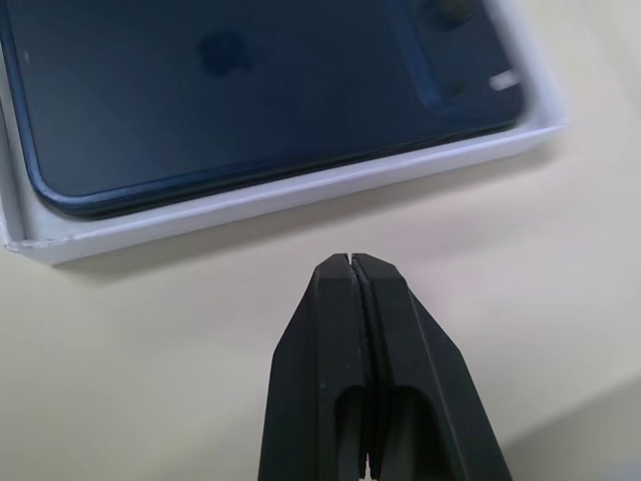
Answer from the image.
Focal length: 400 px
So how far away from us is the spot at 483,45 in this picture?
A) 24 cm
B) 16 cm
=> B
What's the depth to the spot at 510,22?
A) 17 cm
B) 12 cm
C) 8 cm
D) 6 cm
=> A
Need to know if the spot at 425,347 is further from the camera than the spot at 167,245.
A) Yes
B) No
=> B
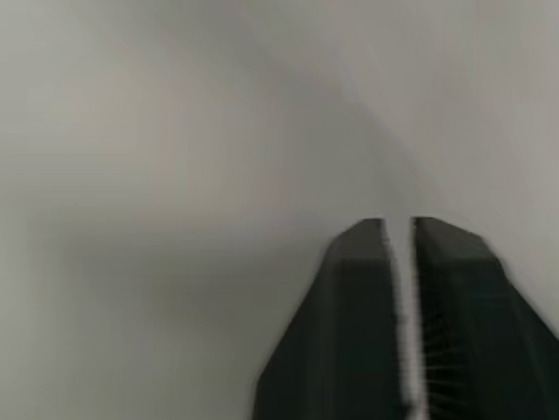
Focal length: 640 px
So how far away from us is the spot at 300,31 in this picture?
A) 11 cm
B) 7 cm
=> A
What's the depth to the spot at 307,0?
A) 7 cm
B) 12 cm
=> B
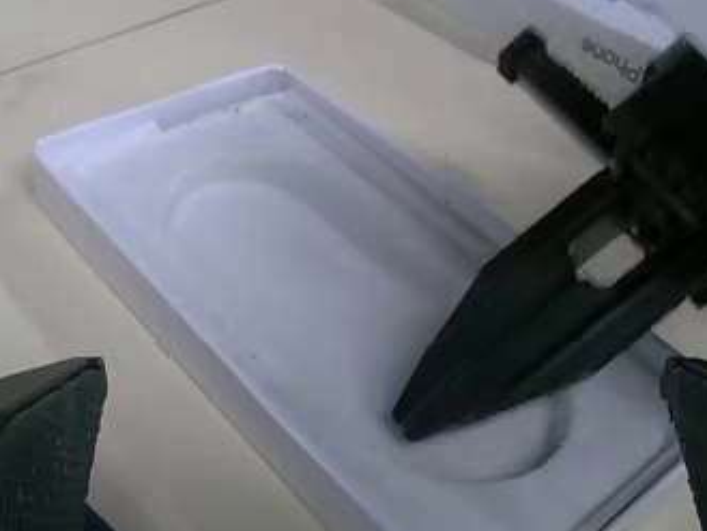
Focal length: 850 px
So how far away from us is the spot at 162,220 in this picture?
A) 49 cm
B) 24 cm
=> B
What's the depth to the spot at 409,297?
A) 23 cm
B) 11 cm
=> A
